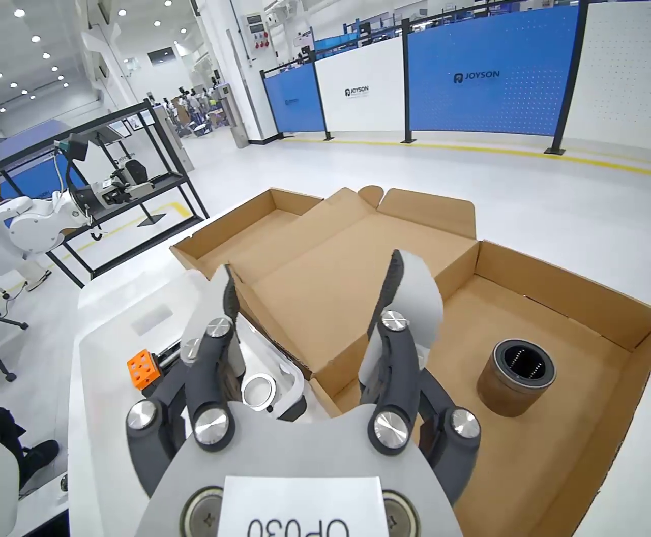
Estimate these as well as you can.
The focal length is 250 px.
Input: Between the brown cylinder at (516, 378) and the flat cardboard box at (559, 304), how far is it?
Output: 17.8 cm
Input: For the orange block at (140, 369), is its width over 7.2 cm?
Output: No
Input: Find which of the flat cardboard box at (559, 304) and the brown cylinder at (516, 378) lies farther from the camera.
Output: The flat cardboard box
